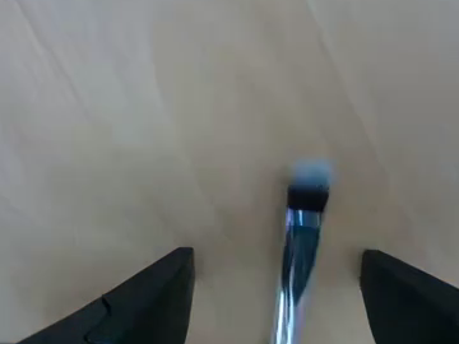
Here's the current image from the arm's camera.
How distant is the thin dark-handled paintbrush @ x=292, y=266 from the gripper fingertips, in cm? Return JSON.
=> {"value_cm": 0.5}
